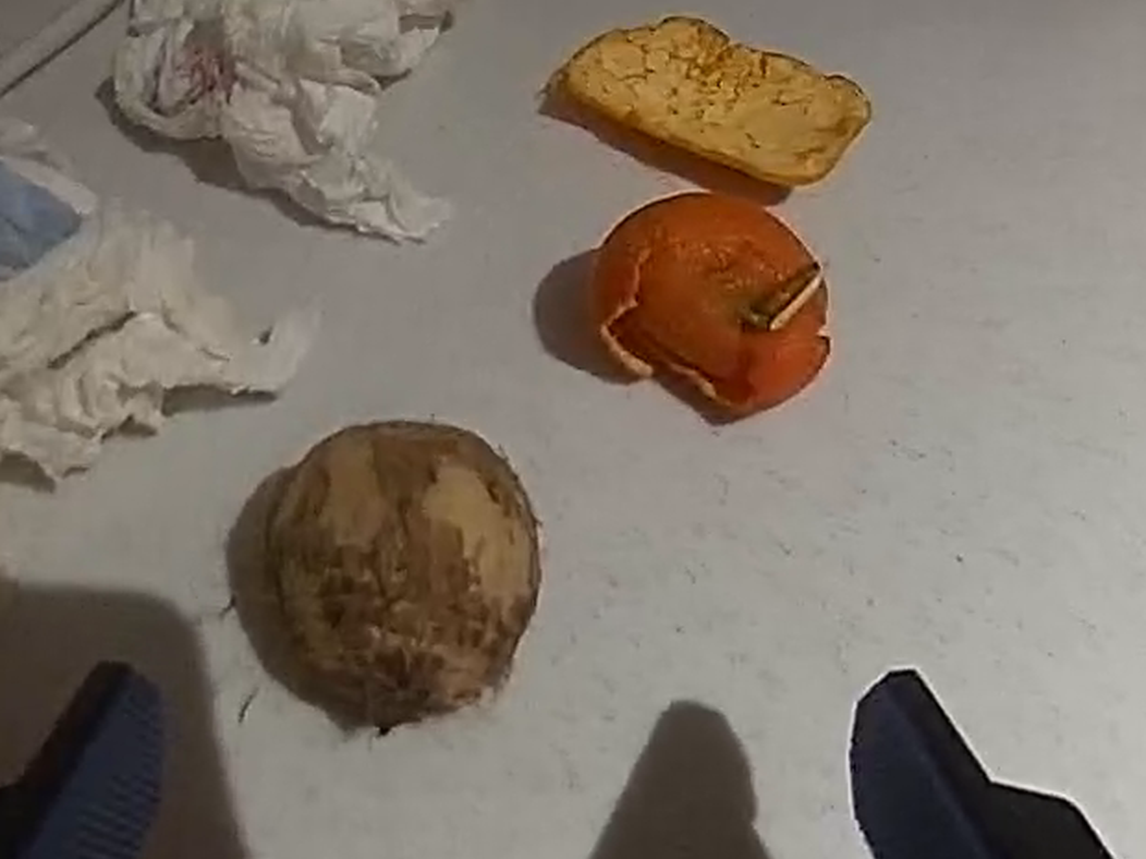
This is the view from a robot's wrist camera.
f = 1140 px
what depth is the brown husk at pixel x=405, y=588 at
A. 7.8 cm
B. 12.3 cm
B
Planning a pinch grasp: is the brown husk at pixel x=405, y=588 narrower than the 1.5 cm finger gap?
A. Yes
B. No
B
